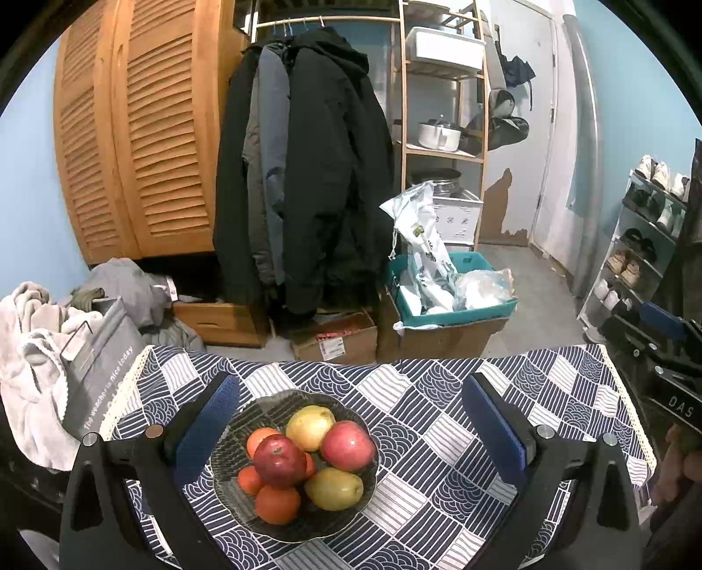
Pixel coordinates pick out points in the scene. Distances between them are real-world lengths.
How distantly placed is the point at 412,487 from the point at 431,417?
13.1cm

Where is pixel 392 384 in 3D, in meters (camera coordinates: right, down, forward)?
(0.073, 0.153, 0.442)

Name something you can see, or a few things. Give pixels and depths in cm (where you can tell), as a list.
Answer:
- teal basket (452, 290): 71.3 cm
- shoe rack (636, 246)
- dark patterned bowl (228, 478): 31.3 cm
- blue-and-white tablecloth (439, 439): 36.6 cm

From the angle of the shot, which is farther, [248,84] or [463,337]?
[463,337]

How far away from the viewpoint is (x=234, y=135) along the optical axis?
51.7 cm

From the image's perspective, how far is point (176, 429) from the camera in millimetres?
66

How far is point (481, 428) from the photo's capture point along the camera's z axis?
8.5 cm

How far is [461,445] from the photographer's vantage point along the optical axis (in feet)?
1.18

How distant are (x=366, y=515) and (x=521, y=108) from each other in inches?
81.69

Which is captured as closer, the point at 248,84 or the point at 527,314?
the point at 248,84

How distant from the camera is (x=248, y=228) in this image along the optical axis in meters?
0.61

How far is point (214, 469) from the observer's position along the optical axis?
1.043 ft

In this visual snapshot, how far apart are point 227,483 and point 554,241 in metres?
2.19

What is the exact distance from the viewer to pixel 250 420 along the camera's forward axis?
0.40m

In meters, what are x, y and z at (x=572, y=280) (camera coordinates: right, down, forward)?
(1.497, -0.102, 1.343)

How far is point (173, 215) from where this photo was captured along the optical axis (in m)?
0.65

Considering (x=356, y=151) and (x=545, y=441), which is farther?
(x=356, y=151)

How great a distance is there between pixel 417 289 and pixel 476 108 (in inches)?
33.56
